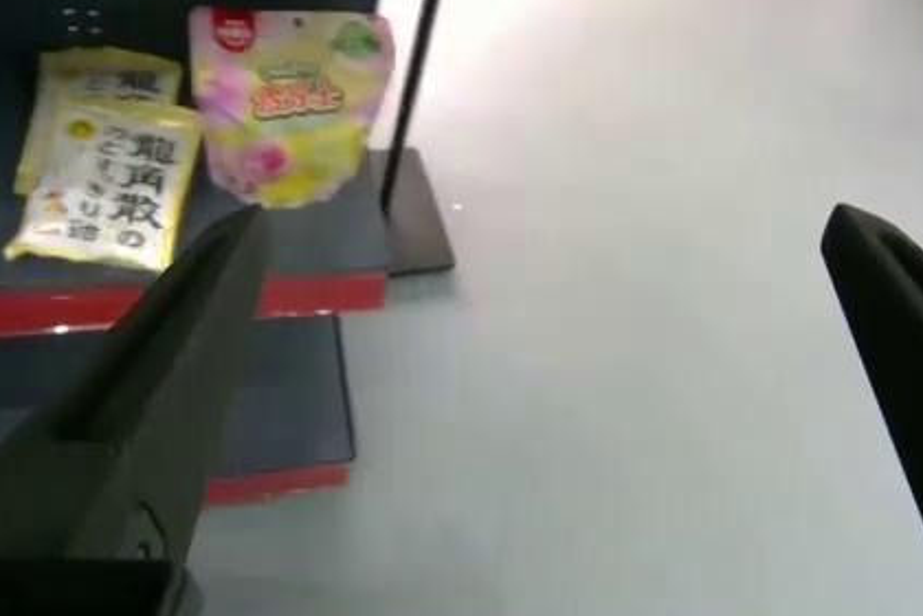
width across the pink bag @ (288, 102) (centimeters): 15.7
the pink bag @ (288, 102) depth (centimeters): 64.6
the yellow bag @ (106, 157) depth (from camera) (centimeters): 68.3
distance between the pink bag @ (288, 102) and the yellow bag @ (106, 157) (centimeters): 19.2
